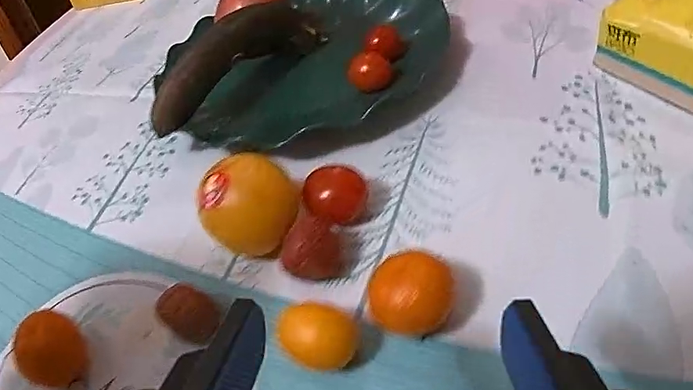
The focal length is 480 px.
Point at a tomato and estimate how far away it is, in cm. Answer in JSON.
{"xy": [334, 193], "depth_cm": 25.1}
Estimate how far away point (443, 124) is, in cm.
31.0
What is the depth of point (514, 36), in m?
0.37
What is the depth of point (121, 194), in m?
0.31
